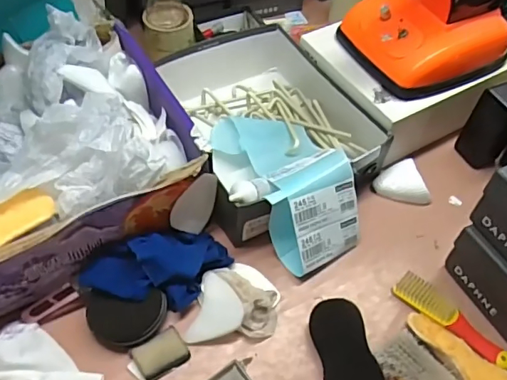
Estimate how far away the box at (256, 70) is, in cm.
75.8
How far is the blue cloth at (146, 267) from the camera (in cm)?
61.1
